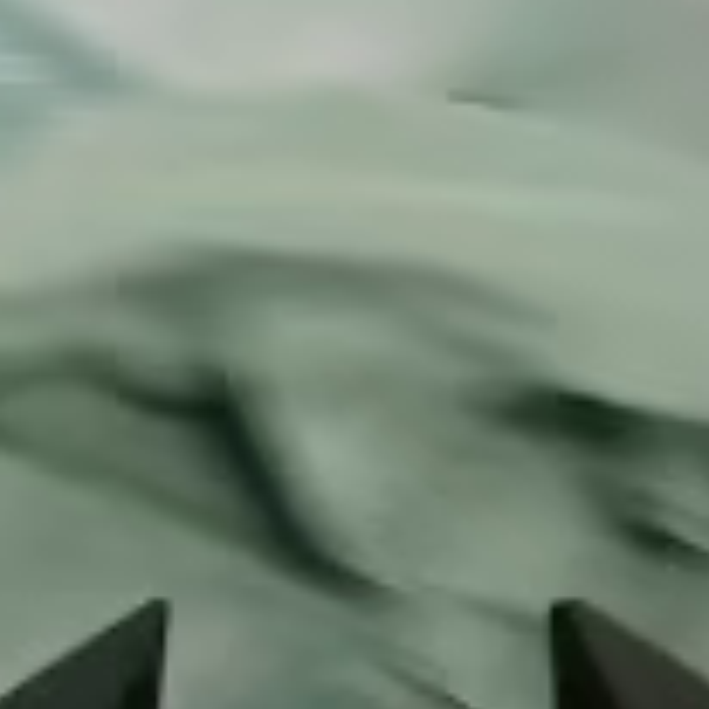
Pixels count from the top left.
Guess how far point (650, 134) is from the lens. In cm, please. Approximately 32.8cm.
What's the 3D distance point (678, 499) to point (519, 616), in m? Approximately 0.047m.
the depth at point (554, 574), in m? Approximately 0.344m.
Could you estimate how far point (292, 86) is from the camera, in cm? Approximately 37.8cm.
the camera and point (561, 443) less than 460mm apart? Yes.
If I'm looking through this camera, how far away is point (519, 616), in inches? Approximately 13.7in.
